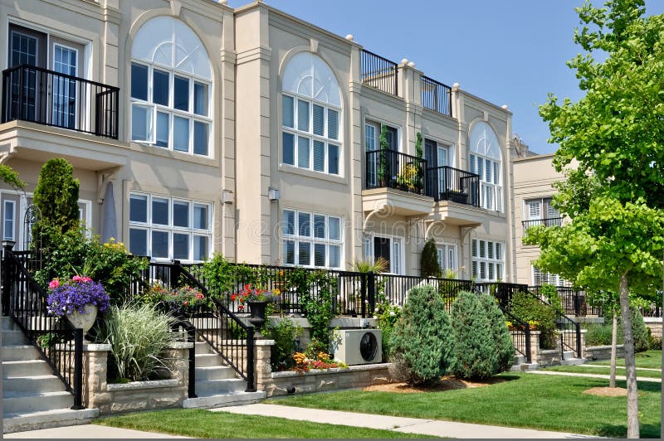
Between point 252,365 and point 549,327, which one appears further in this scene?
point 549,327

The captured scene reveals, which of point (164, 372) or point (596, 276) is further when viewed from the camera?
point (164, 372)

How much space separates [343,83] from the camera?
73.8ft

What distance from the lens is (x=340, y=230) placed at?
22.0 meters

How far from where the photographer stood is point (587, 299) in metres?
25.8

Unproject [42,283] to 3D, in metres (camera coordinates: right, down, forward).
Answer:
(-4.65, 1.01, 12.05)

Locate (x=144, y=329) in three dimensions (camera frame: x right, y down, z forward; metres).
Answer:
(-2.94, 1.71, 11.75)

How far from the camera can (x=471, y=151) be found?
28422mm

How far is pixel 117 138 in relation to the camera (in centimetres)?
1647

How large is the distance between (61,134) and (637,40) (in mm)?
10793

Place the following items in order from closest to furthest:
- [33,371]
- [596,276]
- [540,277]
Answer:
[596,276]
[33,371]
[540,277]

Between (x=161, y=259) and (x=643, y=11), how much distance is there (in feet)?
37.9

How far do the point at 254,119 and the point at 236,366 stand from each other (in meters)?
7.65

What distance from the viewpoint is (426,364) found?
14625 mm

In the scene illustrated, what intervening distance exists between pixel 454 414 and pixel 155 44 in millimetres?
11327

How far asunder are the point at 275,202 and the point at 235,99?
2.94 meters

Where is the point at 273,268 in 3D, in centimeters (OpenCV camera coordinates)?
(-126, 104, 1612)

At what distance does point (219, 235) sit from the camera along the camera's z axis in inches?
733

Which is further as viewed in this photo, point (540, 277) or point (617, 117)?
point (540, 277)

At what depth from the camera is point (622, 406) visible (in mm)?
12758

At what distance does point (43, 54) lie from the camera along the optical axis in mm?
15875

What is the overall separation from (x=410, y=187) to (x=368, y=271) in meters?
4.96

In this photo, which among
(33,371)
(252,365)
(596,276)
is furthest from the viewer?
(252,365)
